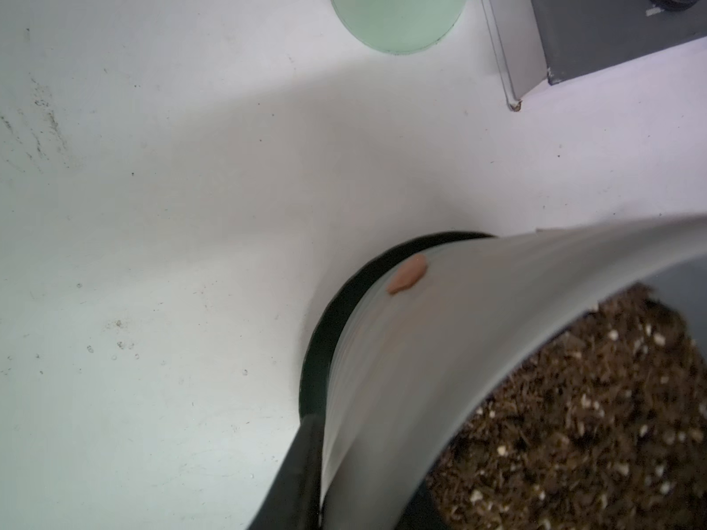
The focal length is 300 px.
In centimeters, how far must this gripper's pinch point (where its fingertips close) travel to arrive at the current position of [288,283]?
14.1

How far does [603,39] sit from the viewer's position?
18.5cm

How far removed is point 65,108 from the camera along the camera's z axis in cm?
20.5

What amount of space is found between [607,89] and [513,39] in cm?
9.3

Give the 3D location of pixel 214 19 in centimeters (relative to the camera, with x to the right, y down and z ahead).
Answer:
(-9.9, -16.4, 20.8)

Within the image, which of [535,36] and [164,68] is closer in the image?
[535,36]

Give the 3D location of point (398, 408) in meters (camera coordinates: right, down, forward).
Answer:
(0.011, 0.032, 0.071)

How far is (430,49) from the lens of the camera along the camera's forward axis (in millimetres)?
219

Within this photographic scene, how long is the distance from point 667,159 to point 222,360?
38.0 centimetres

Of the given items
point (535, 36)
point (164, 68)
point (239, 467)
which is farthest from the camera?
point (239, 467)

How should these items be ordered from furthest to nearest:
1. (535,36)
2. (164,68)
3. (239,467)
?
(239,467), (164,68), (535,36)

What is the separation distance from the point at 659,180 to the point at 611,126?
0.191 feet

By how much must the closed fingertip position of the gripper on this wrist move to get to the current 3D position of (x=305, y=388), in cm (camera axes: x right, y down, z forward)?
(-3.6, 3.8, 12.9)

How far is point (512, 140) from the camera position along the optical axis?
229 mm

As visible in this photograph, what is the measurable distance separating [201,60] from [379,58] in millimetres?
128

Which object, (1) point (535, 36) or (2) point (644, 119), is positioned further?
(2) point (644, 119)

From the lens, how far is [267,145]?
0.216 metres

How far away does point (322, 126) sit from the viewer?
21.8 cm

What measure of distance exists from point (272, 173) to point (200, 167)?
52mm

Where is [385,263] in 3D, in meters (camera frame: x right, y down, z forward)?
(0.024, -0.001, 0.226)

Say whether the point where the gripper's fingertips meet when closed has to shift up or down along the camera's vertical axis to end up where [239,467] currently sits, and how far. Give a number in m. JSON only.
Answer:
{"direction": "down", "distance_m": 0.096}

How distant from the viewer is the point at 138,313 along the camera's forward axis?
217 mm

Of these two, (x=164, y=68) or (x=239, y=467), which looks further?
(x=239, y=467)

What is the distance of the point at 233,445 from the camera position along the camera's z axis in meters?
0.228

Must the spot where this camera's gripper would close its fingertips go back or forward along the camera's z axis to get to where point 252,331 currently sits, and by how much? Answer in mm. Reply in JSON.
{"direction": "forward", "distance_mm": 128}

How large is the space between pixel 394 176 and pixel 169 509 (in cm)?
29.4

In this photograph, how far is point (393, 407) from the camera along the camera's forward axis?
0.072 m
